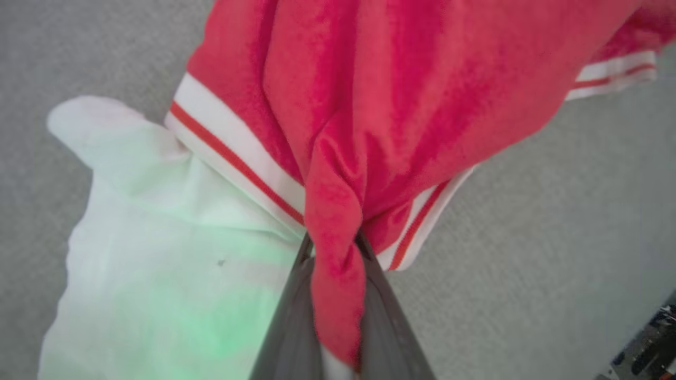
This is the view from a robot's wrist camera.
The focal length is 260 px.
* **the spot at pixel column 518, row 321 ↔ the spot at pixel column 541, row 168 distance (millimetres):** 79
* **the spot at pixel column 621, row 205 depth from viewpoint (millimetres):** 131
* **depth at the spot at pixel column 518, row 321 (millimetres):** 128
